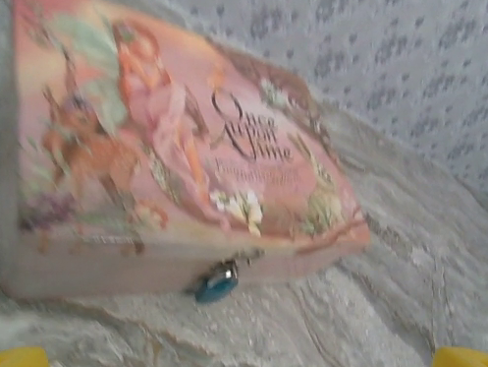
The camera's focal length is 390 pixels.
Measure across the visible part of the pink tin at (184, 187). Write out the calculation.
Actual size ~ 18.8 cm
Edges: (183, 287), (186, 31)
Size in the image = sqrt((186 - 183)**2 + (287 - 31)**2) = 256 px
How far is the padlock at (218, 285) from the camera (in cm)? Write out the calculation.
Actual size ~ 2.0 cm
Edges: (208, 273), (226, 296)
Size in the image = sqrt((226 - 208)**2 + (296 - 273)**2) = 29 px
Depth = focal length * actual size / size in the image = 390 * 2.0 / 29 = 26.9 cm
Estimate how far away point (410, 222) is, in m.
0.54
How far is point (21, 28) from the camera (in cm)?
20.1
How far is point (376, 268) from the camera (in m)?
0.44
